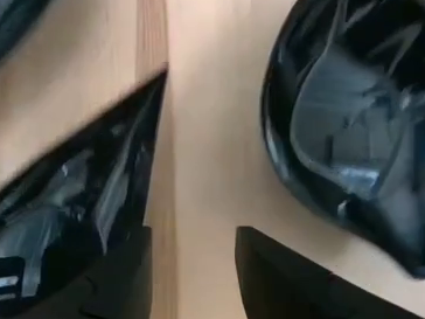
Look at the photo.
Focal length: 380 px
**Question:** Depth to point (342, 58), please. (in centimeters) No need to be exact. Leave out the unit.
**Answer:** 13

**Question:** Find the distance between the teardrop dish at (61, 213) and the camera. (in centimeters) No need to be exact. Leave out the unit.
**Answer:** 12

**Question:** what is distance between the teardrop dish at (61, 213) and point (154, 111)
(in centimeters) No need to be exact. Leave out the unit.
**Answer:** 5

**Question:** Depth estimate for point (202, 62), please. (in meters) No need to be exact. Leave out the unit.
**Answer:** 0.15

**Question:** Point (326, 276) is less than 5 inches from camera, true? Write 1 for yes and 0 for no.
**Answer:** 1

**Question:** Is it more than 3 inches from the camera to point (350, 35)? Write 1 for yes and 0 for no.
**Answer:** 1

